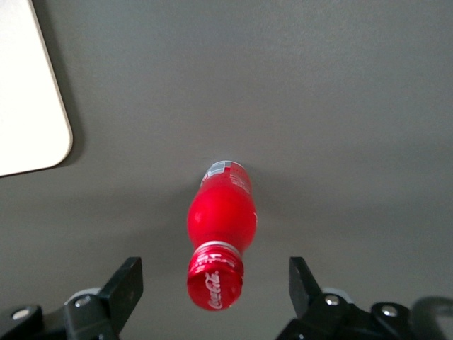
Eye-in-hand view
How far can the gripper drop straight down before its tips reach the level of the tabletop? 15.3 cm
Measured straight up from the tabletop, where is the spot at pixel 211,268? 18.3 cm
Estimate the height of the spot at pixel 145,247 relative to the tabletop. 0.0 cm
